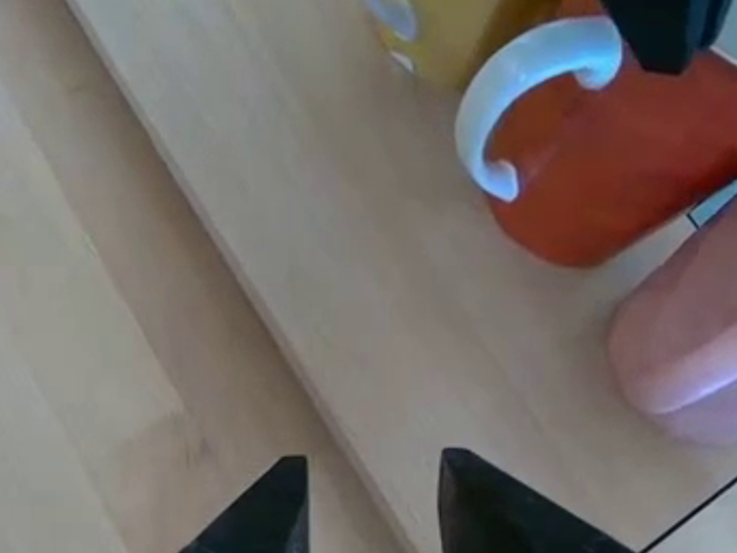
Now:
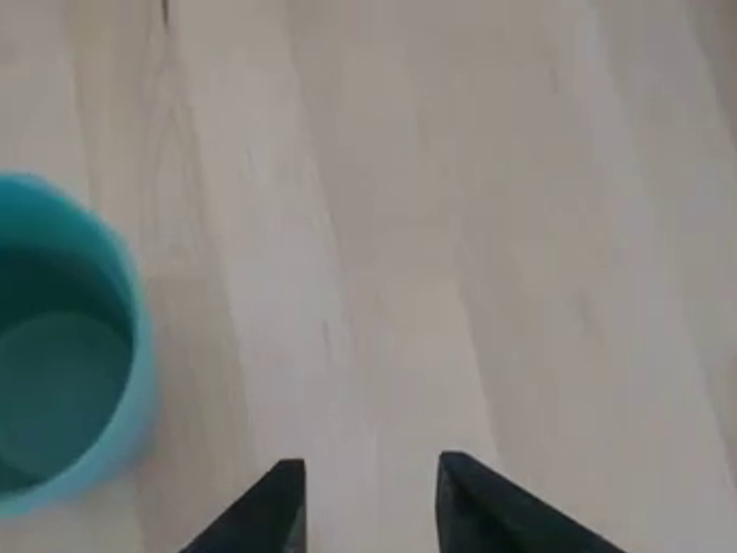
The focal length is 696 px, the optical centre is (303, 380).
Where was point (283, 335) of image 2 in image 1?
out of view
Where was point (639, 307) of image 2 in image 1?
[3, 425]
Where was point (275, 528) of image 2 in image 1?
on the gripper
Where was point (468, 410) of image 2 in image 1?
out of view
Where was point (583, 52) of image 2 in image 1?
out of view
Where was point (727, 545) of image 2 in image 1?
out of view
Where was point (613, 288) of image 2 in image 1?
out of view
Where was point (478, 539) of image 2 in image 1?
on the gripper
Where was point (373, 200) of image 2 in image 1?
out of view
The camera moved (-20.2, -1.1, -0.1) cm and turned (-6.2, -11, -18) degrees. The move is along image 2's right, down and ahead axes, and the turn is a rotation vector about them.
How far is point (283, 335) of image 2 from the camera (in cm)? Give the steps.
Match in image 1: out of view, so can't triangulate
Depth by eye: about 27.8 cm
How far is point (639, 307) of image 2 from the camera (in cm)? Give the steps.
Match in image 1: (3, 425)
Lens distortion: small
Without the rotation = (3, 425) rotated by (6.2, 11, 18) degrees = (160, 281)
Shift in x = 160 - 639 = -479 px
Pixels from centre = 160 - 303 = -143 px
Depth = (focal length * move right - pixels from centre * move ahead) / shift = (696 * (-20.2) - (-143) * (-0.1)) / (-479) = (-14059.2 - 14.3) / (-479) = -14073.5 / (-479) = 29.4 cm
